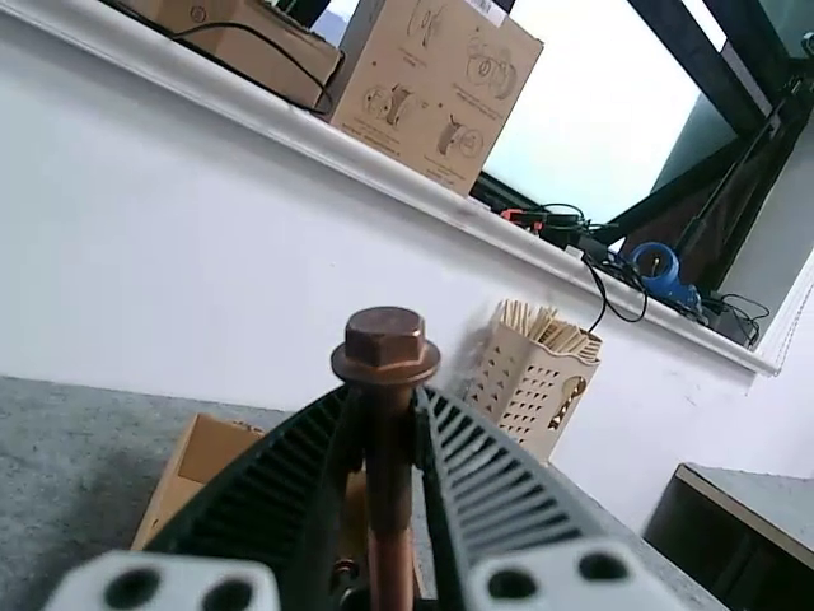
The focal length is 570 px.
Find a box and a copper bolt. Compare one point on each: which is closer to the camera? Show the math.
Box: at (430, 79), depth ~ 57.4 cm
Copper bolt: at (386, 357), depth ~ 10.2 cm
Compare the depths: 10.2 < 57.4
Closer to the camera: copper bolt
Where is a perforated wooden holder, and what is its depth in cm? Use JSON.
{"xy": [527, 387], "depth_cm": 68.3}
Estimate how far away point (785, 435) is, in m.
1.49
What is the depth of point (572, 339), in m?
0.74
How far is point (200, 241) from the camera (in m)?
0.47
